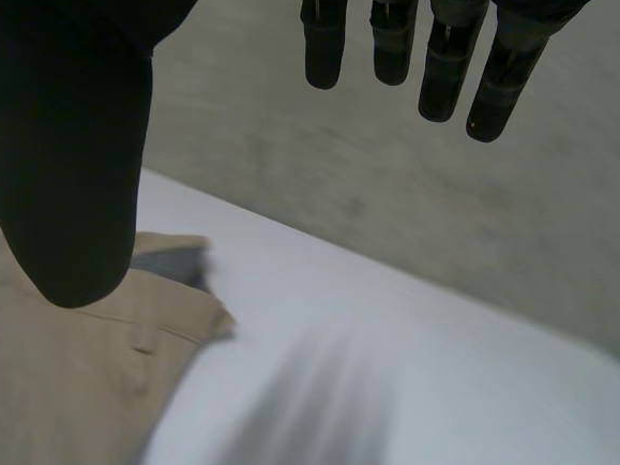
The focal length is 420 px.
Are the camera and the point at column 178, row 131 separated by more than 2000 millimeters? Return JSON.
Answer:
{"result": false}
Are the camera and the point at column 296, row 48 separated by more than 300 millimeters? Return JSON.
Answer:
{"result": true}
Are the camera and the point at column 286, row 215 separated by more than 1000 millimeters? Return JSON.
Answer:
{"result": false}
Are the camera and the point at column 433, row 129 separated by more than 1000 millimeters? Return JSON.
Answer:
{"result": false}
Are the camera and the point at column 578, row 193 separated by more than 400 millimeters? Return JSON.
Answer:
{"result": true}
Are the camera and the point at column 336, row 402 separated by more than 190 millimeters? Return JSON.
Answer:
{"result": true}
